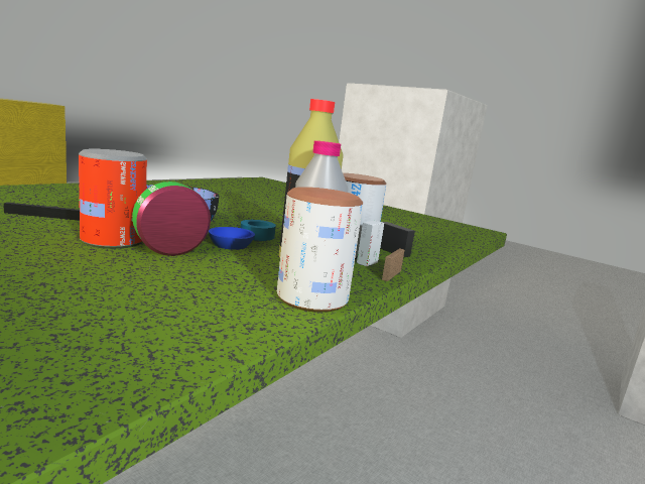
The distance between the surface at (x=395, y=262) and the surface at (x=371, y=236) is 5.0cm.
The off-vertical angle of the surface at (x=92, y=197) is 0°.
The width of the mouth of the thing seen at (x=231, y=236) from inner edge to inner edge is 5.2cm.
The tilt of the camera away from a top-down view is 75°.
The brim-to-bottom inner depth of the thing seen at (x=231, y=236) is 1.5cm.
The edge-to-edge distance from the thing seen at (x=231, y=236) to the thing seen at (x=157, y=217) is 1.8cm.
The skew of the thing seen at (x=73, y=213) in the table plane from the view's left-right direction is 5°.
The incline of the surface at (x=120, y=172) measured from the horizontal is 90°.
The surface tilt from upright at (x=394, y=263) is 1°.
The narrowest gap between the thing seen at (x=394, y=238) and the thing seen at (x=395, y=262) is 7.0cm.
